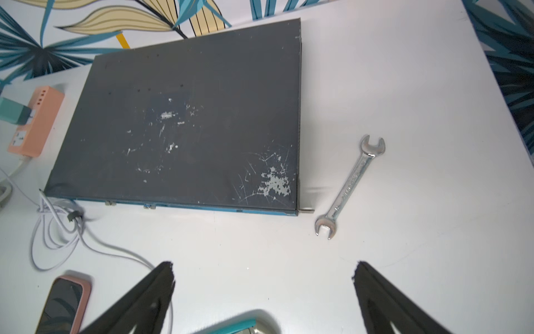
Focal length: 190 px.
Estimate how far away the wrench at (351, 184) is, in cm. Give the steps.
Real size ~ 12.2 cm
Opposite edges: (327, 227), (373, 145)
Size in pixels = sqrt((373 - 327)**2 + (227 - 145)**2) = 94 px
Distance = focal length * real size / size in pixels = 190 * 12.2 / 94 = 24.7 cm
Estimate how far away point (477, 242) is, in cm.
20.9
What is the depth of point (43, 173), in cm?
41.0
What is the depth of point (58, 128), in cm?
44.1
